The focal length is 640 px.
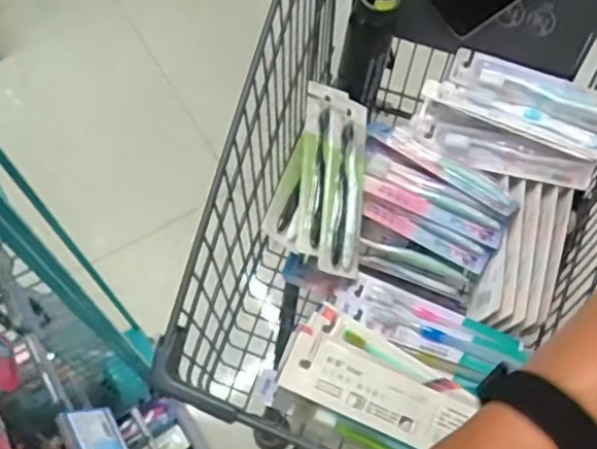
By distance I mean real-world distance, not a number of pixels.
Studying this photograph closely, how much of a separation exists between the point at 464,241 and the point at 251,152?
0.320 metres

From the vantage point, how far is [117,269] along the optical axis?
1.341 metres

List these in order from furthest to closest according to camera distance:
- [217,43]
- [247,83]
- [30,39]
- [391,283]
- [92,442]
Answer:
[30,39] → [217,43] → [391,283] → [247,83] → [92,442]

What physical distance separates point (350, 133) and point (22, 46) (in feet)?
3.842

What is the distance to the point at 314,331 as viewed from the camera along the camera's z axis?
28.41 inches

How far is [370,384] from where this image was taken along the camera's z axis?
0.655 meters

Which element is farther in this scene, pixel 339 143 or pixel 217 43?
pixel 217 43

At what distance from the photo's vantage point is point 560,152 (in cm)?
83.7

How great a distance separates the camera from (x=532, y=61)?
88.2cm

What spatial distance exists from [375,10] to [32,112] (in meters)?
1.220

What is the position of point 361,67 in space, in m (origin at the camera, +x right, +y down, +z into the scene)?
(0.091, -0.226, 0.916)

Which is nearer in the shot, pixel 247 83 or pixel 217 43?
pixel 247 83

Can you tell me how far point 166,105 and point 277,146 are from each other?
1008mm

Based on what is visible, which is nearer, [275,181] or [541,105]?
[275,181]

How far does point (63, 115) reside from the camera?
1.726m

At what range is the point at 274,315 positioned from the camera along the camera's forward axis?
830mm

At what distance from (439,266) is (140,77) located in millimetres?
1116

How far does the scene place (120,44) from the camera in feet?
5.330

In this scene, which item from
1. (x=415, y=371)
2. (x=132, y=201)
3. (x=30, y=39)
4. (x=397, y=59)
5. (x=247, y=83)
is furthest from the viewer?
(x=132, y=201)

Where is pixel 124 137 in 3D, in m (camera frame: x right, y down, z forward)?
(-0.482, -0.240, 1.755)

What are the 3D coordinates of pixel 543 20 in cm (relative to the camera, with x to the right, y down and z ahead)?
(31.2, -26.0, 80.8)

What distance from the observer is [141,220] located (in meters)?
1.858

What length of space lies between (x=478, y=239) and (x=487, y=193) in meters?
0.065
